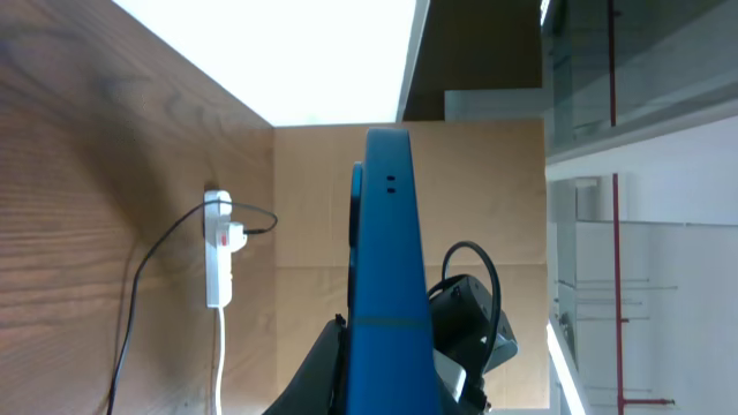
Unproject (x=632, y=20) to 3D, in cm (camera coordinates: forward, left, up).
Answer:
(286.8, -201.5, 145.4)

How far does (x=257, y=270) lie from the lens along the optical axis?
92.7cm

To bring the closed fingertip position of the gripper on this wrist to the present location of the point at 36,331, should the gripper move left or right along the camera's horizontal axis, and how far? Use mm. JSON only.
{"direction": "left", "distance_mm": 296}

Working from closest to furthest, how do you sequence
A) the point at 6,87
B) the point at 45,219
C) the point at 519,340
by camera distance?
the point at 6,87, the point at 45,219, the point at 519,340

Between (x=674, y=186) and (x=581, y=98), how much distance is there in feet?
3.153

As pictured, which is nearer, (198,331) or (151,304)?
(151,304)

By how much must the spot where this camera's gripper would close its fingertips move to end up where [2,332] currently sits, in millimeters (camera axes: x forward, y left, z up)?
(204, 296, -66)

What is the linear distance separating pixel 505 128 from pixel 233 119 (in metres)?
0.698

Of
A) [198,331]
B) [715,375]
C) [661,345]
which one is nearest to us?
[198,331]

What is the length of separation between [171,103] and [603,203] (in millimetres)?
3213

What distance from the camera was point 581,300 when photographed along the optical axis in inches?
114.90

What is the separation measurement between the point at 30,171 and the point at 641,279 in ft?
11.511

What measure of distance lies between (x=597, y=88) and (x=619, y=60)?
26.0cm

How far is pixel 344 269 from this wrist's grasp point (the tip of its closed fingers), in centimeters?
98.9

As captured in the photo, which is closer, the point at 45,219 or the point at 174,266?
the point at 45,219

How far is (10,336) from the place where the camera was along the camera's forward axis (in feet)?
1.001

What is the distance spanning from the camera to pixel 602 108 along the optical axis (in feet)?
9.591

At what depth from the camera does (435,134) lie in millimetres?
1034

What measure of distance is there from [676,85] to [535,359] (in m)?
2.469

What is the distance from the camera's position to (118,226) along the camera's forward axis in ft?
1.421

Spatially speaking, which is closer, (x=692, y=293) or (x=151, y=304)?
(x=151, y=304)

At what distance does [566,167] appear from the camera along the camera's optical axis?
9.603 feet

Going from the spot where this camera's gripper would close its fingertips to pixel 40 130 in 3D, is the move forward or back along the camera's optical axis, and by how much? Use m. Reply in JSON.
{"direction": "forward", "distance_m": 0.239}

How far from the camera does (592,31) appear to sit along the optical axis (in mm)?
3011

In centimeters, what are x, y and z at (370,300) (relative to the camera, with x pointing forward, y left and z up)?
(7.2, 0.0, -1.8)

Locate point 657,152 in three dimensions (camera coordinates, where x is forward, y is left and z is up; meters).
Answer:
(2.297, -1.770, 0.342)

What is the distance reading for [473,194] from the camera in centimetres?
103.0
